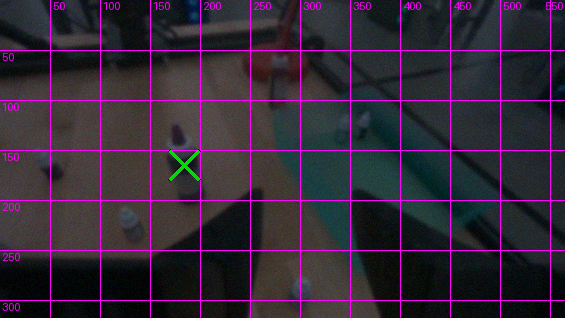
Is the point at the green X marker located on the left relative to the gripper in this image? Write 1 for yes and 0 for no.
1
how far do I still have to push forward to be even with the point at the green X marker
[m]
0.207 m or so.
